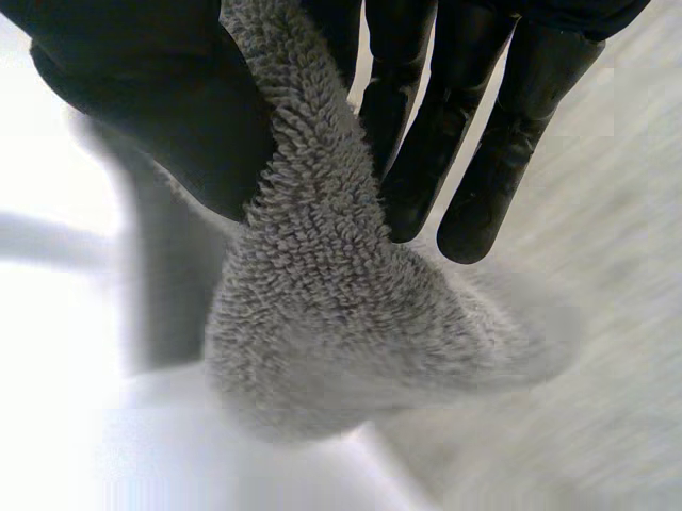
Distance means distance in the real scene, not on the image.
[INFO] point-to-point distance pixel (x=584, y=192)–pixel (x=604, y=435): 29.1 centimeters
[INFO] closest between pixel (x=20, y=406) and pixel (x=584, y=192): pixel (x=20, y=406)
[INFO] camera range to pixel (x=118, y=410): 36.5 centimeters
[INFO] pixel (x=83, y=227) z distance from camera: 56.0 centimeters
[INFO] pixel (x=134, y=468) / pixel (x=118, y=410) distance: 5.5 centimeters
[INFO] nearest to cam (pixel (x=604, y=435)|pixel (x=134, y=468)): pixel (x=134, y=468)
